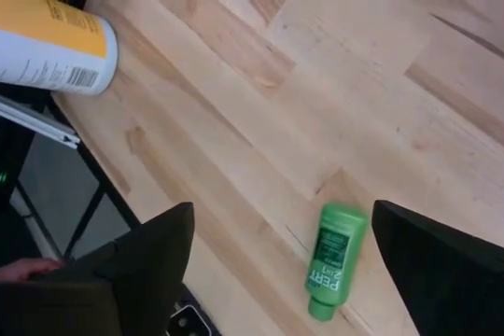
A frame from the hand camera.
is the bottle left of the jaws No
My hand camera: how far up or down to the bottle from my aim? 100 millimeters down
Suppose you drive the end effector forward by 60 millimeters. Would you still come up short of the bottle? Yes
